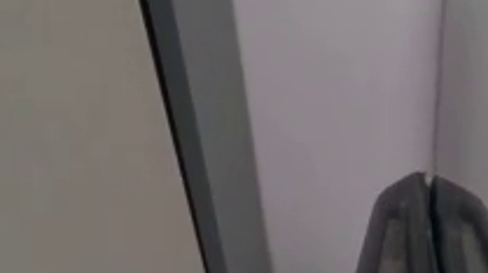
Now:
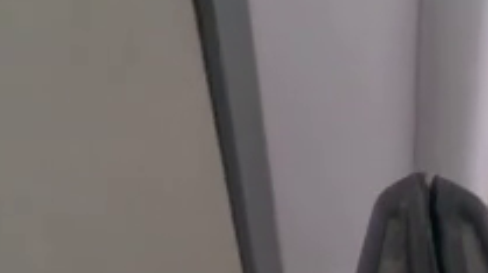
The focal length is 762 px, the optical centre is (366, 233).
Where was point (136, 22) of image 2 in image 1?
[103, 159]
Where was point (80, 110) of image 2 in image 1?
[37, 255]
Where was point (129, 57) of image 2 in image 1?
[96, 197]
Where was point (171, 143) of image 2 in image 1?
out of view
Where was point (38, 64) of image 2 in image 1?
out of view
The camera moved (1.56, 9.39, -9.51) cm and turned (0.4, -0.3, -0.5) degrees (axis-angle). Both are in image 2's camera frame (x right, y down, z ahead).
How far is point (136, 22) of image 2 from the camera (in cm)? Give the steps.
Same point in image 1: (103, 159)
Lens distortion: small
Without the rotation = (103, 159) rotated by (-0.4, 0.3, 0.5) degrees = (108, 162)
Disparity in y = 162 - 22 = 140 px
Pixels from centre = 162 - 233 = -71 px
Depth = (focal length * move down - pixels from centre * move ahead) / disparity = (762 * 9.39 - (-71) * (-9.51)) / 140 = (7155.18 - 675.21) / 140 = 6479.97 / 140 = 46.3 cm
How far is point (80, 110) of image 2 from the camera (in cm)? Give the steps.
Same point in image 1: (37, 255)
Lens distortion: small
Without the rotation = (37, 255) rotated by (-0.4, 0.3, 0.5) degrees = (41, 257)
Disparity in y = 257 - 110 = 147 px
Pixels from centre = 257 - 233 = 24 px
Depth = (focal length * move down - pixels from centre * move ahead) / disparity = (762 * 9.39 - 24 * (-9.51)) / 147 = (7155.18 - (-228.24)) / 147 = 7383.42 / 147 = 50.2 cm
